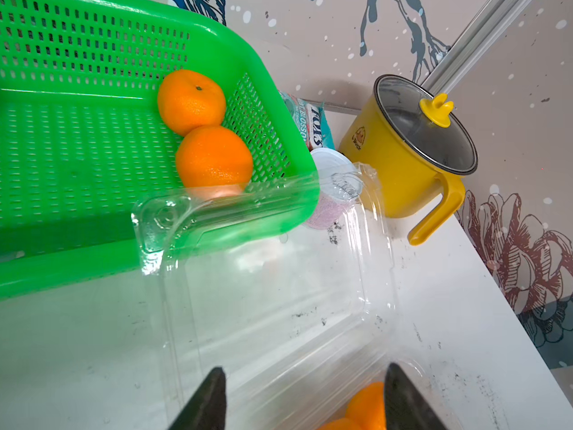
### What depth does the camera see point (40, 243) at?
25.2 cm.

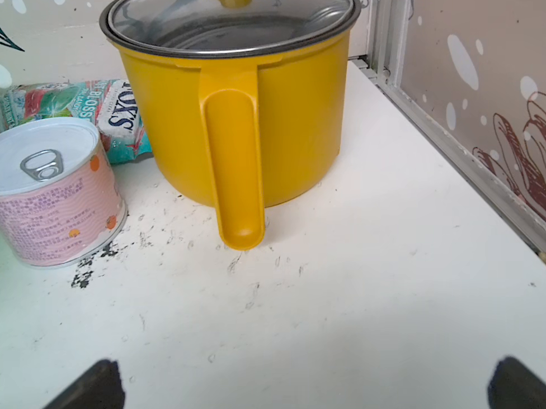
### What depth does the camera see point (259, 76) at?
20.3 cm.

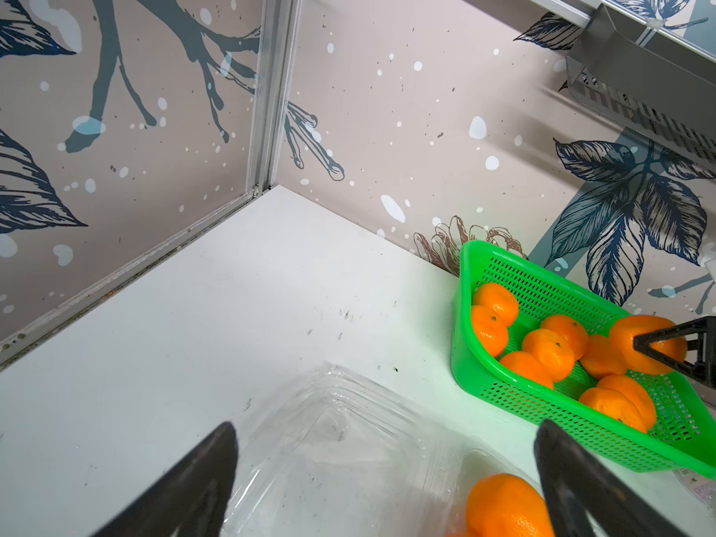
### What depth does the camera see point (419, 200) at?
57.9 cm.

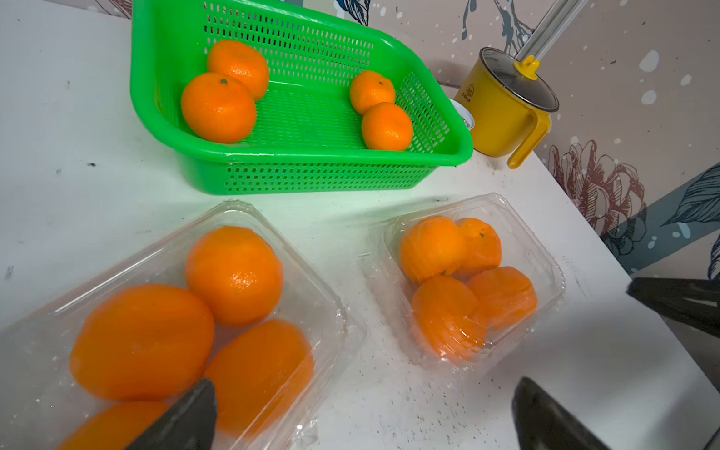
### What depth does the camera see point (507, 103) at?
51.3 cm.

